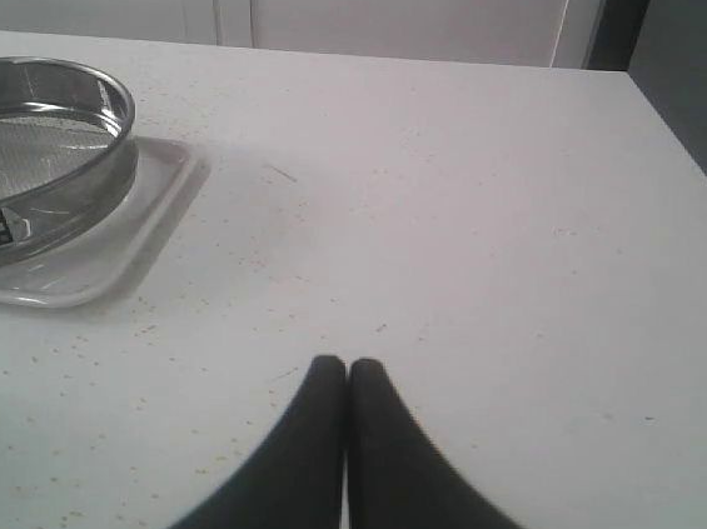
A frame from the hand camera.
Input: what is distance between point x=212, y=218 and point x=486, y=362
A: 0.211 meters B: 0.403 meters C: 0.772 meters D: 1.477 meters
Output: A
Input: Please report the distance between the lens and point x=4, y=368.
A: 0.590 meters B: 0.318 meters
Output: B
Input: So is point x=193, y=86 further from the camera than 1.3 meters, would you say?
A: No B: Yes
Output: A
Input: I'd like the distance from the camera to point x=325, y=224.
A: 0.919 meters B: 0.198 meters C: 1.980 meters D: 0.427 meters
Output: D
